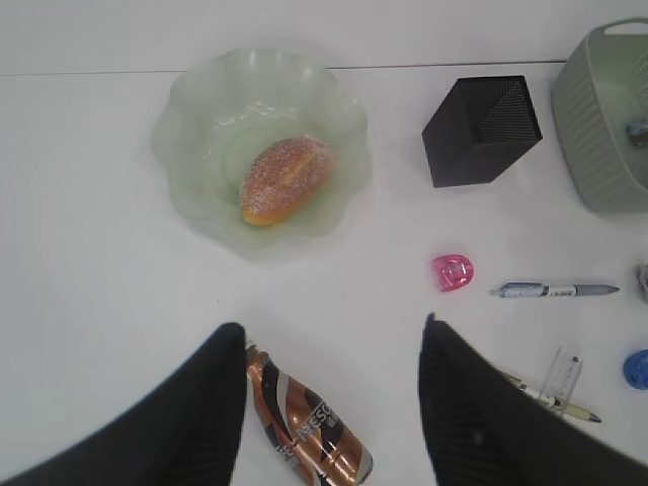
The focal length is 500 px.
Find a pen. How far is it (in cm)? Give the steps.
Position in the image: (513, 289)
Edges: (494, 290), (618, 290)
Size in pixels = 618 - 494 = 124 px
Actual size ~ 13.9 cm
Distance = focal length * actual size / size in pixels = 500 * 13.9 / 124 = 56.0 cm
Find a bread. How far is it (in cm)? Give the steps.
Position in the image: (289, 172)
Edges: (244, 217), (319, 142)
Size in pixels = sqrt((319 - 244)**2 + (217 - 142)**2) = 106 px
Actual size ~ 10.9 cm
Distance = focal length * actual size / size in pixels = 500 * 10.9 / 106 = 51.4 cm
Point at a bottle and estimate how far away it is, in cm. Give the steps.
Position in the image: (305, 430)
Edges: (271, 442), (320, 397)
Size in pixels = sqrt((320 - 271)**2 + (442 - 397)**2) = 67 px
Actual size ~ 5.5 cm
Distance = focal length * actual size / size in pixels = 500 * 5.5 / 67 = 41.0 cm
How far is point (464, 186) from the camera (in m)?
0.571
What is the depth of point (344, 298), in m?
0.512
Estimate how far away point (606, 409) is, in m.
0.514
